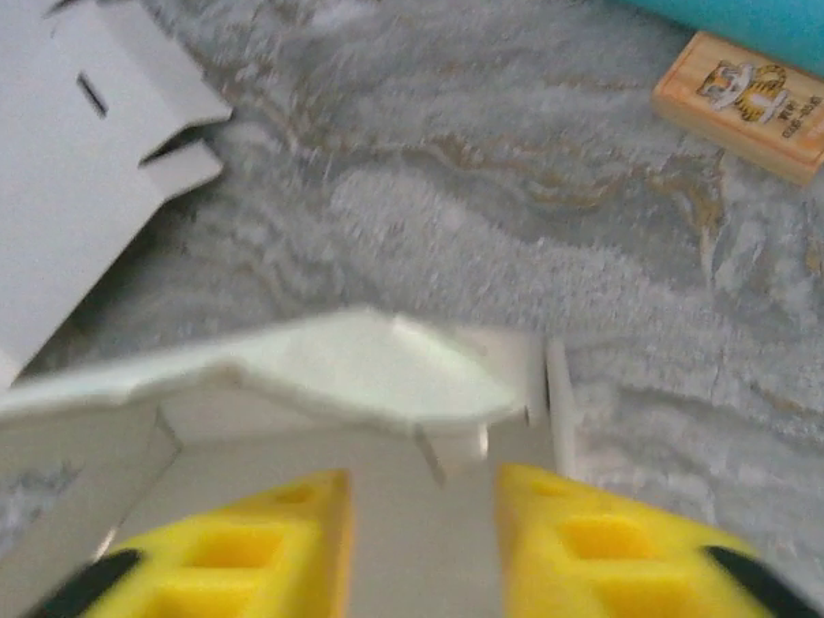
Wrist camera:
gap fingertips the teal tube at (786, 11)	18.5 cm.
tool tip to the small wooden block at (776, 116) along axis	11.4 cm.
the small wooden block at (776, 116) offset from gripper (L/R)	Right 11.9 cm.
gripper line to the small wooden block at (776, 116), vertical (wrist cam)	Up 5.0 cm.
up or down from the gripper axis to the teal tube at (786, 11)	Up.
